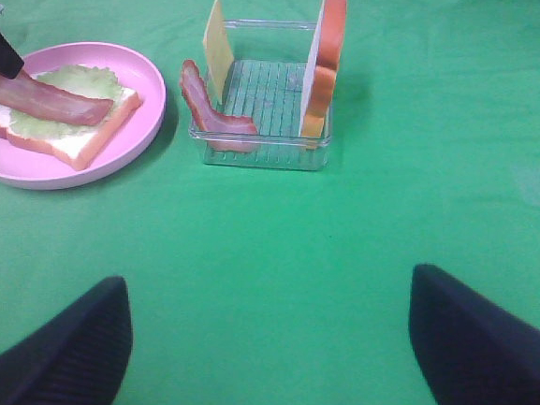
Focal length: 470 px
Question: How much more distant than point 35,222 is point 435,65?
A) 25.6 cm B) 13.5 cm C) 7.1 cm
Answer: B

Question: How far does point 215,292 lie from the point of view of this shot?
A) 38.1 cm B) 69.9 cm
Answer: A

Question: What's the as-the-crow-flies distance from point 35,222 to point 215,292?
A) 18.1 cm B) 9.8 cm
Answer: A

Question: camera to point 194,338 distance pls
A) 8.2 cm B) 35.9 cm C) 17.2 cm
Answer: B

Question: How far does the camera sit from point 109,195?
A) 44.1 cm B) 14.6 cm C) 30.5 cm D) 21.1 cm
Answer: A

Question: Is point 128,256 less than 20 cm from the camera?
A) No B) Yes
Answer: A

